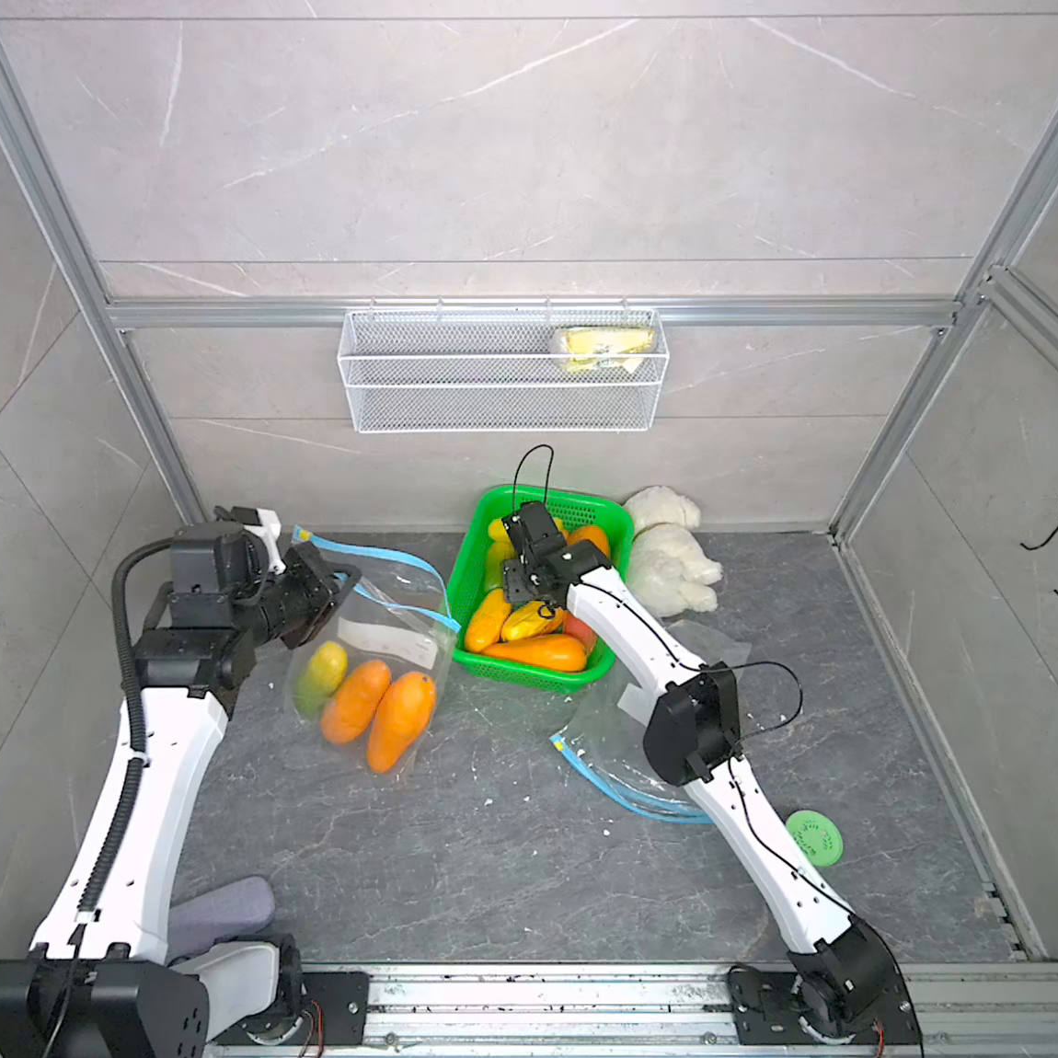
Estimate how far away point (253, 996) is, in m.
0.610
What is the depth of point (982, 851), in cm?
91.8
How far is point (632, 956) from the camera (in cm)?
79.3
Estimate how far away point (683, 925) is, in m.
0.810
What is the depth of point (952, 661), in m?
0.984
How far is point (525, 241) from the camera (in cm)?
87.5
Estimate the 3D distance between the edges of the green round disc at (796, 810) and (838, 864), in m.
0.073
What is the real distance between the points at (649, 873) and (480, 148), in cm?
90.7
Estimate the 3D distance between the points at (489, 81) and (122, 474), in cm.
75.4
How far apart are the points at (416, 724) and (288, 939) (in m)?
0.290
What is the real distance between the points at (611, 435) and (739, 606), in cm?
35.5
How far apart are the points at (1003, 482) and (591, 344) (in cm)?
59.0
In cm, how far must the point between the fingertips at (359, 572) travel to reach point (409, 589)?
8.2
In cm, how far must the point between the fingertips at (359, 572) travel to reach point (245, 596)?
17.5
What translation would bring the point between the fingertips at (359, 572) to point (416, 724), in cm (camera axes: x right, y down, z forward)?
4.9, 19.8, 13.6
